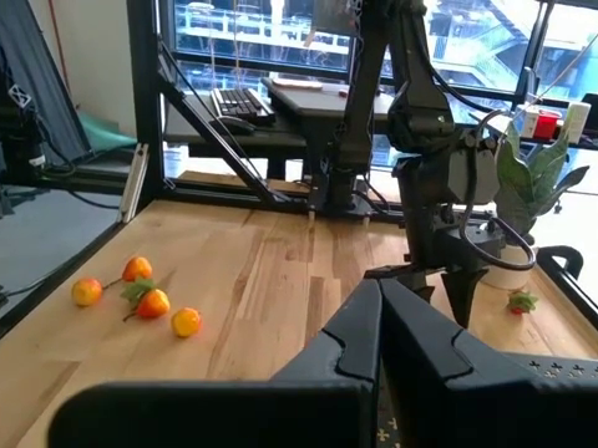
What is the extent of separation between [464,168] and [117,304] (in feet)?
1.417

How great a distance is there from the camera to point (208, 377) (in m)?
0.417

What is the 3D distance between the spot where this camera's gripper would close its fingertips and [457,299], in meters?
0.410

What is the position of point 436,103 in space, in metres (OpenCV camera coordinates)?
(0.160, -0.140, 0.451)

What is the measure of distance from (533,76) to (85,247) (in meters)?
3.650

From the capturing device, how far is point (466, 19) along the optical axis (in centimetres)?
329.4

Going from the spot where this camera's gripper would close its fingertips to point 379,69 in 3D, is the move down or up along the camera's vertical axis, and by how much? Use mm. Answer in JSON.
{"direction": "up", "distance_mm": 268}

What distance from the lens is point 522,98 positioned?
3305mm

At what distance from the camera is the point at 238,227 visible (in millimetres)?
729

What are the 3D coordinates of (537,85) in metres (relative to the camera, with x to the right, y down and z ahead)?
(2.026, -1.183, 3.180)

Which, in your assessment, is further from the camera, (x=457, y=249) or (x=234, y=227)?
(x=234, y=227)

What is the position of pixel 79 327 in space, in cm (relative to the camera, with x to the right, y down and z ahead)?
(-24.1, 11.5, 47.3)

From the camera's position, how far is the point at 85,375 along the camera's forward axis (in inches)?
16.29

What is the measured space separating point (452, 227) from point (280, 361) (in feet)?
0.795

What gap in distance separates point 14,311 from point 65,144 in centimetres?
296.0

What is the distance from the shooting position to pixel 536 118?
2071 millimetres

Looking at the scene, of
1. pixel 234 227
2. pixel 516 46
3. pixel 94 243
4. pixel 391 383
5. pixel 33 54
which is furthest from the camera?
pixel 516 46

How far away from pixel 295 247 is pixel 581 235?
117.93 inches

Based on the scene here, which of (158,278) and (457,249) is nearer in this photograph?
(457,249)

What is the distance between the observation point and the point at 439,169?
0.385 metres

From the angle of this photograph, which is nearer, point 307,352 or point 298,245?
point 307,352

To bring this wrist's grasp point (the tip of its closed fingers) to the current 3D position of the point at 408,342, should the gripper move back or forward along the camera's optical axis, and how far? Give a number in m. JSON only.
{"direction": "back", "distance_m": 0.035}

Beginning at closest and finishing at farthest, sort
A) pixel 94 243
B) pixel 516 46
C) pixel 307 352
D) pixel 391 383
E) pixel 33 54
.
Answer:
1. pixel 307 352
2. pixel 391 383
3. pixel 94 243
4. pixel 33 54
5. pixel 516 46

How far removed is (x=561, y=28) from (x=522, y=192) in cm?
366.4

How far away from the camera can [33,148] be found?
0.805 meters

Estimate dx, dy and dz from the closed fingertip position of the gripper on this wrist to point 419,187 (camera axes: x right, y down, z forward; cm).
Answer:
(10.8, -5.8, 31.7)

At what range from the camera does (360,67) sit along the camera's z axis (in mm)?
634
